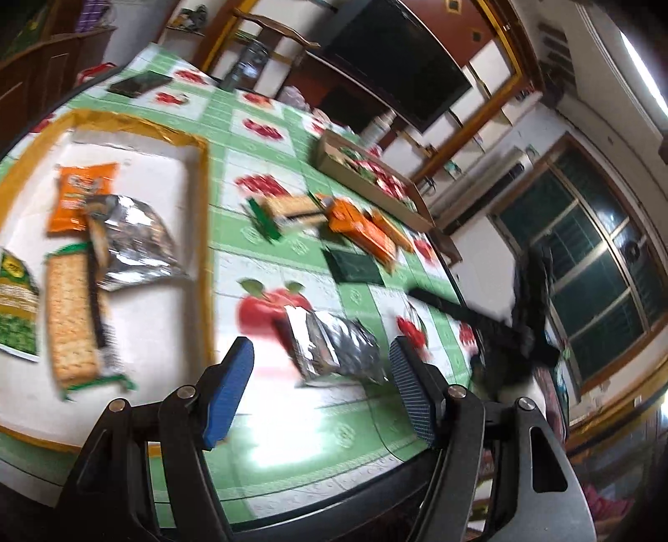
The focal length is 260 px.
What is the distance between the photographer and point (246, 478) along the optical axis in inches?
4.86

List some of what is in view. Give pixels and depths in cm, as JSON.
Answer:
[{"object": "desk", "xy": [317, 442], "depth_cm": 17.0}, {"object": "foil pack", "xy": [334, 348], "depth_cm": 21.7}]

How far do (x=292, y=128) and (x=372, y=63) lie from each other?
1321 millimetres

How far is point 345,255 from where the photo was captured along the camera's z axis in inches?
12.98

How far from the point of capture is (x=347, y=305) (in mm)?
286

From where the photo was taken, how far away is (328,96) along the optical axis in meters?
1.507

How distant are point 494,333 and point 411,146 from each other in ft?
7.903

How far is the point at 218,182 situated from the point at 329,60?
1.528m

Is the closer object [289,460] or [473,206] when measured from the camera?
[289,460]

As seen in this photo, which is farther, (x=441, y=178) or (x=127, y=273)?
(x=441, y=178)

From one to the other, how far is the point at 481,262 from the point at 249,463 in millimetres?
3092

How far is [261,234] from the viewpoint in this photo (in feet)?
0.891

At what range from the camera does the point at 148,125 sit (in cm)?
20.3

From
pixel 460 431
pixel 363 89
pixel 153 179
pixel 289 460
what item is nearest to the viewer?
pixel 460 431

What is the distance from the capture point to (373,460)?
17.9 centimetres

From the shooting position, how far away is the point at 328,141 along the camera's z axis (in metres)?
0.601

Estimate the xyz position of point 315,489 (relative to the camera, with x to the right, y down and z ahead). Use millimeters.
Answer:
(-4, 154, 136)

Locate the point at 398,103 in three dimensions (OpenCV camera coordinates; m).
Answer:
(0.584, -1.288, 1.571)
